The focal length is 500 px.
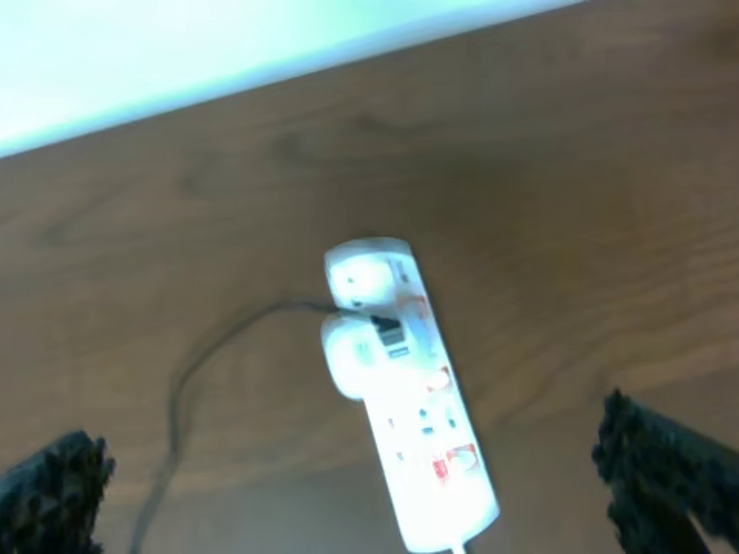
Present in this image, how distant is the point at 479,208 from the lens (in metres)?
0.43

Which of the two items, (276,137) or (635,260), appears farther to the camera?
(276,137)

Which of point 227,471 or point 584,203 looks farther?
point 584,203

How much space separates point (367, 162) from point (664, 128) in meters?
0.26

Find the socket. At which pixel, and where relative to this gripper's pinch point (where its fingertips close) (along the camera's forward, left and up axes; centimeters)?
(419, 423), offset (25.6, -4.2, -6.7)

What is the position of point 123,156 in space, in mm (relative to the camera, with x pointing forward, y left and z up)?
(460, 236, 116)

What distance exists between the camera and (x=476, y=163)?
17.33 inches

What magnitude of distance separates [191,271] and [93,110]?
0.20m

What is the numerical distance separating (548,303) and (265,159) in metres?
0.27

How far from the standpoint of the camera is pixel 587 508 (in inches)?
13.69

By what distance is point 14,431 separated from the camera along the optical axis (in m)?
0.38

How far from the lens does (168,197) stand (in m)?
0.44

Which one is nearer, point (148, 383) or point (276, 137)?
point (148, 383)

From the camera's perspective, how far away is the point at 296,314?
15.77 inches

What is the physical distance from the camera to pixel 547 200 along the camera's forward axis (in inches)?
16.77

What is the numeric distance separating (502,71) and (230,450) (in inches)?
16.02

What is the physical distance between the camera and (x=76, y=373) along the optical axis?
39.0cm

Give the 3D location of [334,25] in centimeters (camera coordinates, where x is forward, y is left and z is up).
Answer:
(44.7, 3.2, 22.7)
